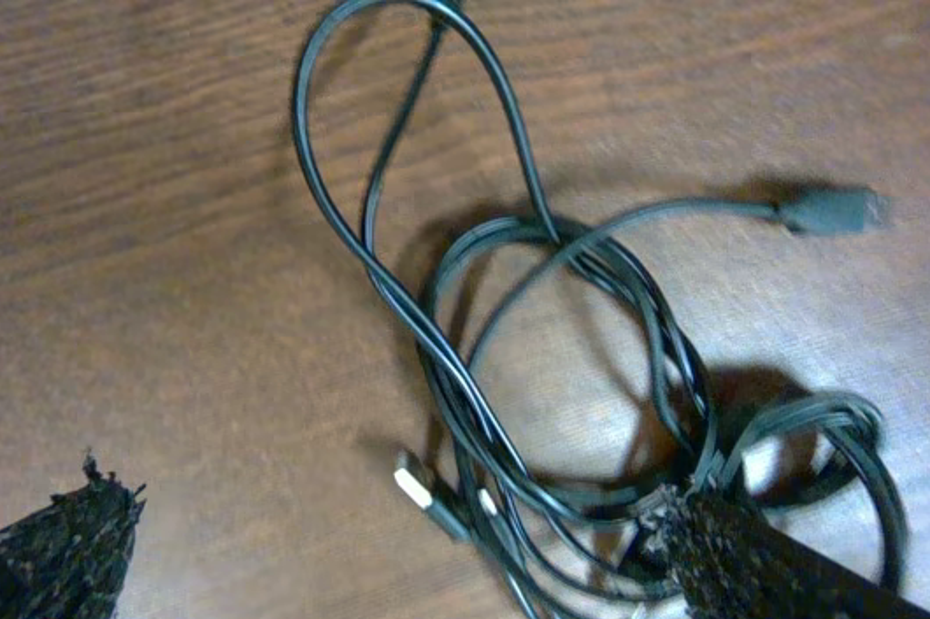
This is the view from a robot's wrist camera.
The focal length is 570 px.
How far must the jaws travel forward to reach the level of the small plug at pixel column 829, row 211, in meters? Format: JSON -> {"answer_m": 0.106}
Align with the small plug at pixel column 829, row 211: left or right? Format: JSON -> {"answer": "right"}
